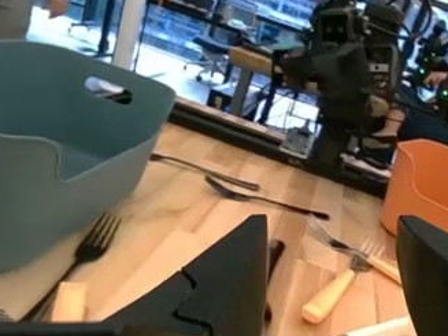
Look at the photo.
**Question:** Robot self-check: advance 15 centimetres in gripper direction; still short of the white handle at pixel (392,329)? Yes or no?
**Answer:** yes

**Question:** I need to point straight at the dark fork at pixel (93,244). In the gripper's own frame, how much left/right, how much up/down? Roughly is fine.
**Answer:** 18 centimetres left; 14 centimetres down

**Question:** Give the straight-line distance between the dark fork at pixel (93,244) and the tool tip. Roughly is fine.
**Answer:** approx. 33 centimetres

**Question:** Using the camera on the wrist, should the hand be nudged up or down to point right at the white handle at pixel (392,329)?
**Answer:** down

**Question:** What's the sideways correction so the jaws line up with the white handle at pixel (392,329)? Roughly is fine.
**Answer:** 8 centimetres right

